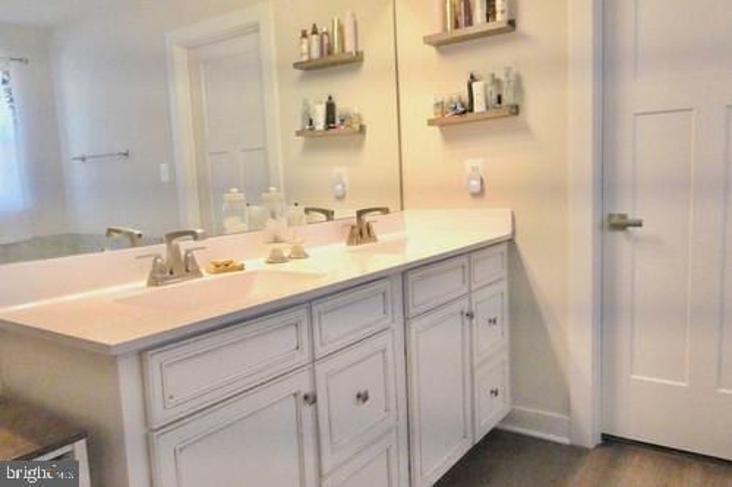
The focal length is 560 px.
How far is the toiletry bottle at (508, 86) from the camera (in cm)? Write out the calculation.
Edge pixels: (509, 67), (509, 105)
Physical size ≈ 15.2 cm
Size in pixels = 105 - 67 = 38 px
Depth = focal length · physical size / size in pixels = 560 · 15.2 / 38 = 224.0 cm
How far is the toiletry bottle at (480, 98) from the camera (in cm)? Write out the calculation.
Edge pixels: (479, 80), (480, 112)
Physical size ≈ 13.0 cm
Size in pixels = √((480 - 479)² + (112 - 80)²) = 32 px
Depth = focal length · physical size / size in pixels = 560 · 13.0 / 32 = 227.5 cm
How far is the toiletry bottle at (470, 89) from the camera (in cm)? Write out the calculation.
Edge pixels: (472, 72), (468, 112)
Physical size ≈ 16.5 cm
Size in pixels = √((472 - 468)² + (112 - 72)²) = 40 px
Depth = focal length · physical size / size in pixels = 560 · 16.5 / 40 = 231.0 cm
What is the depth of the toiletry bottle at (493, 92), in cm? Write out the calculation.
Edge pixels: (492, 72), (494, 107)
Physical size ≈ 14.0 cm
Size in pixels = √((494 - 492)² + (107 - 72)²) = 35 px
Depth = focal length · physical size / size in pixels = 560 · 14.0 / 35 = 224.0 cm
